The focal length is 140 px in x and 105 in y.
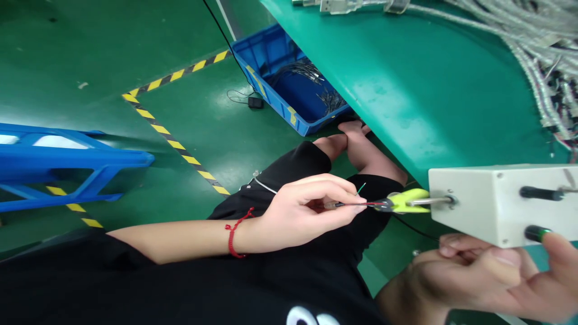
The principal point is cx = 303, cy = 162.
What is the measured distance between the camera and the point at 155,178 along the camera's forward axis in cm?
86.8

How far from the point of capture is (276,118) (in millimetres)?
892

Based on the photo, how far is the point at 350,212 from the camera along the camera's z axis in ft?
0.470

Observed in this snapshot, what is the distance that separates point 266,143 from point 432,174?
0.850 m

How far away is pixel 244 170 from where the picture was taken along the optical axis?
904mm

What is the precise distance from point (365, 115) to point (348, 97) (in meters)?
0.036

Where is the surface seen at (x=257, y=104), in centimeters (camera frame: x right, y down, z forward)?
(-27.4, -45.6, 84.3)

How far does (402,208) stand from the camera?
0.481 feet

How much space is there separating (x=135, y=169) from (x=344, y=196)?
128.0 cm

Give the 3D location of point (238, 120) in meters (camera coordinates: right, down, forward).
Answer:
(-0.404, -0.339, 0.873)

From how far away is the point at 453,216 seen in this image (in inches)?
6.21

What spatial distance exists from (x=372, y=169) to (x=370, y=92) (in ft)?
1.262

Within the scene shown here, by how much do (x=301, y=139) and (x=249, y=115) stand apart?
37.1 cm

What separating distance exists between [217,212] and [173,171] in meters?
0.839

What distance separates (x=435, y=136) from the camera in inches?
7.38

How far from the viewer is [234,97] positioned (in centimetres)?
85.4

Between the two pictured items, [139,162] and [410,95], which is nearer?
[410,95]

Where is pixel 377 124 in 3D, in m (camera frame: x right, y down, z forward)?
(0.093, -0.063, 0.180)

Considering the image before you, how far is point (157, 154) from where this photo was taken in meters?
0.851
